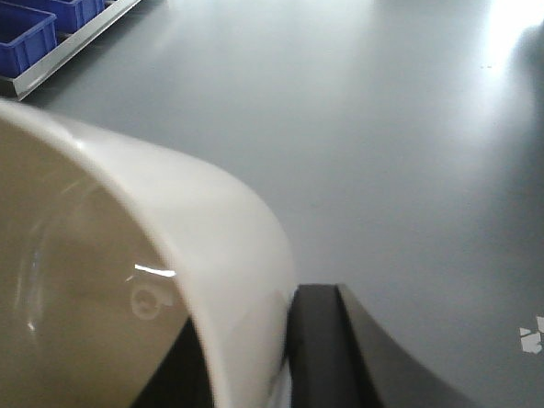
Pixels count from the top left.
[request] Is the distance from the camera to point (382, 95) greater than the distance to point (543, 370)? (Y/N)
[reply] Y
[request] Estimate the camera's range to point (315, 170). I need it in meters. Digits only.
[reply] 1.73
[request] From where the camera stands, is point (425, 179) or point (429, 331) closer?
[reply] point (429, 331)
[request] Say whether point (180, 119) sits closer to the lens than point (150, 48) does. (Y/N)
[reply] Y
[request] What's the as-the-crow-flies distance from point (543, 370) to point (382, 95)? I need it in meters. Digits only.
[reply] 1.35
